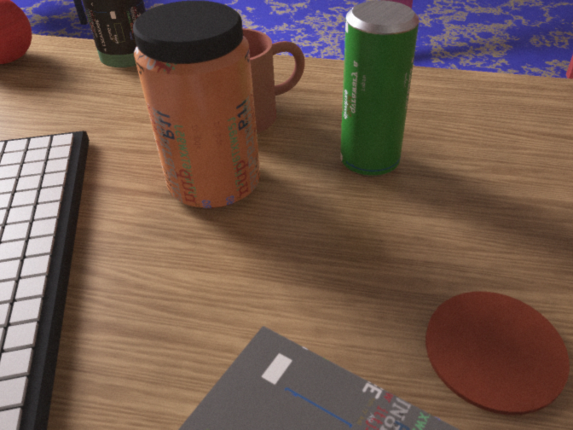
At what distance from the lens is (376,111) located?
0.40 m

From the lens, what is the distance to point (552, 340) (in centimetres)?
31.8

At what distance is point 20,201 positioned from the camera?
41.5 centimetres

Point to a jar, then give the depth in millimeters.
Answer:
(199, 100), 354 millimeters

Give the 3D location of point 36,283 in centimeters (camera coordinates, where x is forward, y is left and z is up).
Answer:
(35.3, 16.3, -4.5)

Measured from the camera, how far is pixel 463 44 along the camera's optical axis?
197.3 cm

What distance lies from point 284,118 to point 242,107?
0.490 feet

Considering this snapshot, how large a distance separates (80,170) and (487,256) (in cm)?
33.6

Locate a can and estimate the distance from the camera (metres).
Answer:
[376, 85], 0.386 metres

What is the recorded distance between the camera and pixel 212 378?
0.32 meters

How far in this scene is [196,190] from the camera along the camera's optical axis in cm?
40.8

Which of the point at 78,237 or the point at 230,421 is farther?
the point at 78,237

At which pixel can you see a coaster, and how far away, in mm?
(497, 352), 314 mm

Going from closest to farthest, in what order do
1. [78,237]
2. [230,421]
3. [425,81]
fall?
[230,421] < [78,237] < [425,81]

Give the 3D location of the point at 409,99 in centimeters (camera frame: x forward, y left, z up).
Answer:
(54.1, -12.9, 12.1)

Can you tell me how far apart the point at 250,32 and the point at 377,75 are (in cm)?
17.1

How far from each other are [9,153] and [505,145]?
0.44m

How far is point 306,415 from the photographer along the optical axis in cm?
25.9

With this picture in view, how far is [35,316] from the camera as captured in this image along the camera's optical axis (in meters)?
0.33
